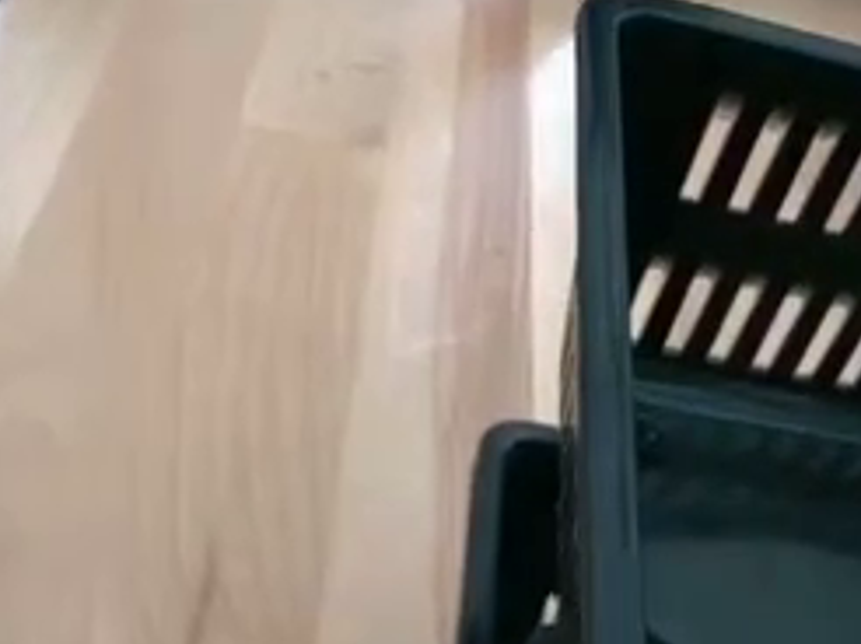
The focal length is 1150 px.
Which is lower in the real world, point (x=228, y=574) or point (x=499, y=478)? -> point (x=228, y=574)
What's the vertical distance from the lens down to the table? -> 20.4 centimeters
